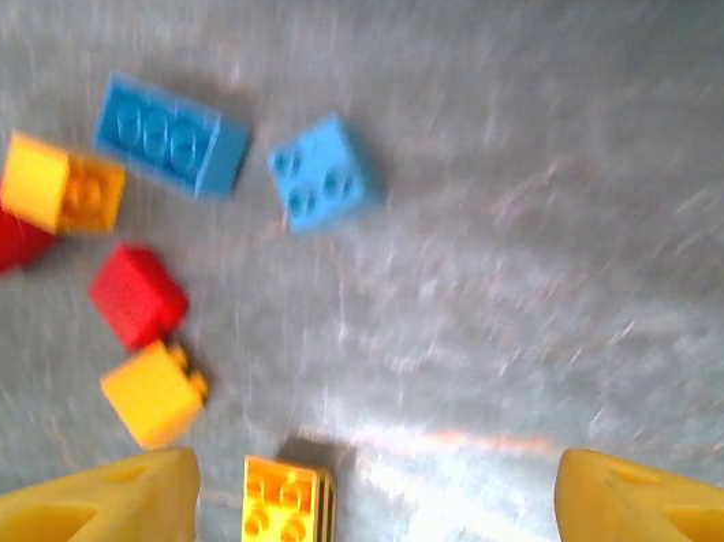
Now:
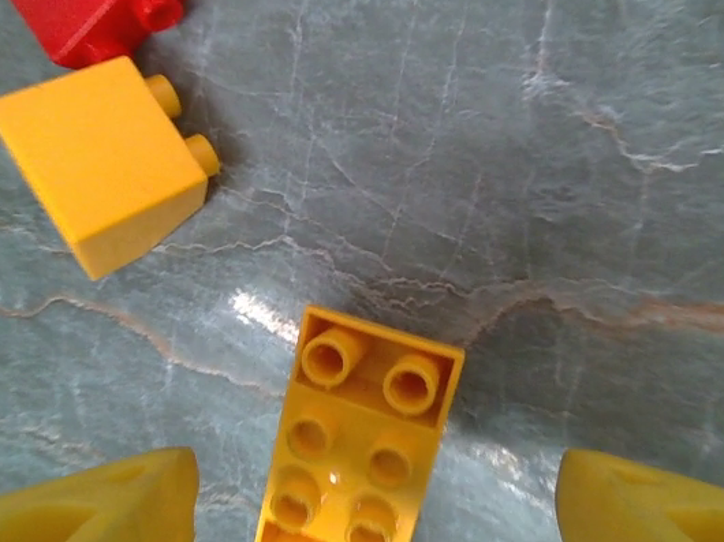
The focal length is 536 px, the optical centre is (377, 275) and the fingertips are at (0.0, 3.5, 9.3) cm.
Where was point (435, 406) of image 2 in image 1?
[307, 504]
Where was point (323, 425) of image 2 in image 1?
[255, 520]
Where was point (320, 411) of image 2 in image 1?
[255, 513]
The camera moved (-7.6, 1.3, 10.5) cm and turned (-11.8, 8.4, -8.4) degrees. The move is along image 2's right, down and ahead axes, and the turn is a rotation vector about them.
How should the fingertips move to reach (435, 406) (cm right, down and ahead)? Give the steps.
In image 1: (307, 504)
Lens distortion: small
Without the rotation = (307, 504) rotated by (11.8, -8.4, 8.4) degrees = (208, 370)
Parallax in x = 208 - 435 = -227 px
Pixels from centre = 208 - 377 = -169 px
Depth = (focal length * move right - pixels from centre * move ahead) / parallax = (536 * (-7.6) - (-169) * 10.5) / (-227) = (-4073.6 - (-1774.5)) / (-227) = -2299.1 / (-227) = 10.1 cm
Right of the camera = (x - centre x) * depth / focal length = (435 - 377) * 10.1 / 536 = 1.1 cm
Down from the camera = (y - centre y) * depth / focal length = (406 - 275) * 10.1 / 536 = 2.5 cm
From the fingertips = (right, down, depth) - fingertips = (1.1, 2.5, 10.1) - (0.0, 3.5, 9.3) = (1.1, -1.0, 0.8) cm
Between the fingers? maybe
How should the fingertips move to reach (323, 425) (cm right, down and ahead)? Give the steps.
In image 1: (255, 520)
Lens distortion: small
Without the rotation = (255, 520) rotated by (11.8, -8.4, 8.4) degrees = (154, 380)
Parallax in x = 154 - 323 = -169 px
Pixels from centre = 154 - 377 = -223 px
Depth = (focal length * move right - pixels from centre * move ahead) / parallax = (536 * (-7.6) - (-223) * 10.5) / (-169) = (-4073.6 - (-2341.5)) / (-169) = -1732.1 / (-169) = 10.2 cm
Right of the camera = (x - centre x) * depth / focal length = (323 - 377) * 10.2 / 536 = -1.0 cm
Down from the camera = (y - centre y) * depth / focal length = (425 - 275) * 10.2 / 536 = 2.9 cm
From the fingertips = (right, down, depth) - fingertips = (-1.0, 2.9, 10.2) - (0.0, 3.5, 9.3) = (-1.0, -0.6, 0.9) cm
Between the fingers? maybe
